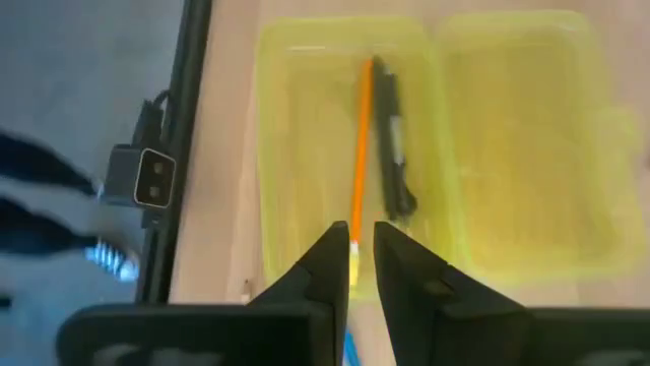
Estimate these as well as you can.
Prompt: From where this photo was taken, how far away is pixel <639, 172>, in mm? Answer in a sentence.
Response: The z-distance from the camera to pixel <639, 172> is 273 mm.

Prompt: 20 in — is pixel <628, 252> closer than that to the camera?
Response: yes

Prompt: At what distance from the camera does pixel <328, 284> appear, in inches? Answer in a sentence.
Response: In camera coordinates, pixel <328, 284> has a depth of 2.5 in.

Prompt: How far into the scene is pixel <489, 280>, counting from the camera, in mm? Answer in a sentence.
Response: In camera coordinates, pixel <489, 280> has a depth of 264 mm.

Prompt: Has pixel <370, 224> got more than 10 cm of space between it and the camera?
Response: yes

